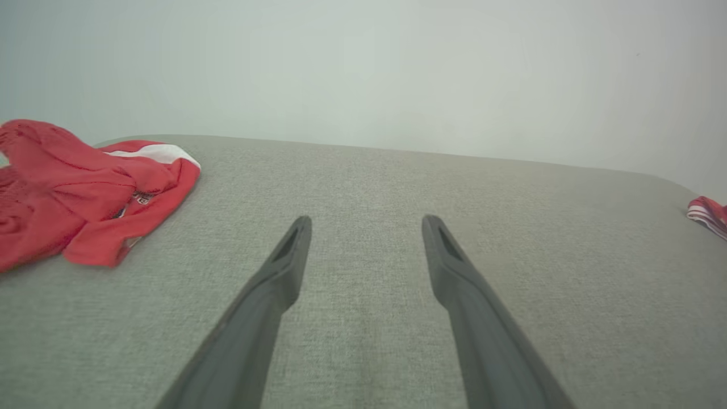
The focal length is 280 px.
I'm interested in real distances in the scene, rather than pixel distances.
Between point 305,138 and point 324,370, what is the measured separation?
0.50 metres

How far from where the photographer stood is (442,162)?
1.285 feet

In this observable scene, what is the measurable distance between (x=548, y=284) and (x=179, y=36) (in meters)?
0.64

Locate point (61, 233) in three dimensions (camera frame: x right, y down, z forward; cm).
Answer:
(-21.6, 1.3, 18.5)

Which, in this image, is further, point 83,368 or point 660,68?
point 660,68

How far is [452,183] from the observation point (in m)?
0.33

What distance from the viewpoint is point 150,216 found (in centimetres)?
21.7

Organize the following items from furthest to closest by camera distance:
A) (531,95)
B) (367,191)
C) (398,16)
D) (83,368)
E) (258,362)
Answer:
(531,95) → (398,16) → (367,191) → (83,368) → (258,362)

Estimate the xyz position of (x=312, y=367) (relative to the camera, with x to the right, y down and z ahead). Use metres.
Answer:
(-0.029, 0.085, 0.154)

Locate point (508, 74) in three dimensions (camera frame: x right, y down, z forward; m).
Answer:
(0.287, -0.281, 0.533)

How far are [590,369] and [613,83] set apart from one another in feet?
2.18

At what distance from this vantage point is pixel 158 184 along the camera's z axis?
236 millimetres

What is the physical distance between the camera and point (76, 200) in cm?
19.7

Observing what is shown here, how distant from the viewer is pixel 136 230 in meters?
0.20

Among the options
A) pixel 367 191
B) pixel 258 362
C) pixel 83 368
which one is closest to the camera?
pixel 258 362

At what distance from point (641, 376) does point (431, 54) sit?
1.738 feet

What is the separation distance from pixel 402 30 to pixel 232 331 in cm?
55.5

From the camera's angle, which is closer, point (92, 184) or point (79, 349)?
point (79, 349)

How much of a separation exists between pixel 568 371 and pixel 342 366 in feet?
0.47

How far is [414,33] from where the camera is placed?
48.1 centimetres

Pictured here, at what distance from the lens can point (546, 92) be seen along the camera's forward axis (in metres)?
0.56

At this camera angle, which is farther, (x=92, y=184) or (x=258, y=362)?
(x=92, y=184)

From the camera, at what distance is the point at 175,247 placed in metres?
0.21
